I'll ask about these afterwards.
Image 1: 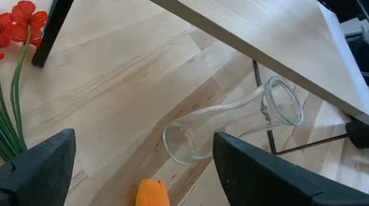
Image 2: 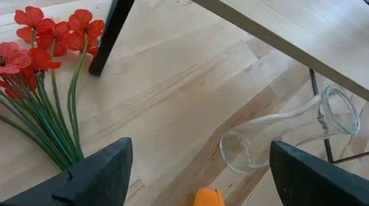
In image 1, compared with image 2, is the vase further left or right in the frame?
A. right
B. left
B

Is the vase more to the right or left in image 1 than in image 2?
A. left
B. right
A

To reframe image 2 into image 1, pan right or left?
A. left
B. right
B

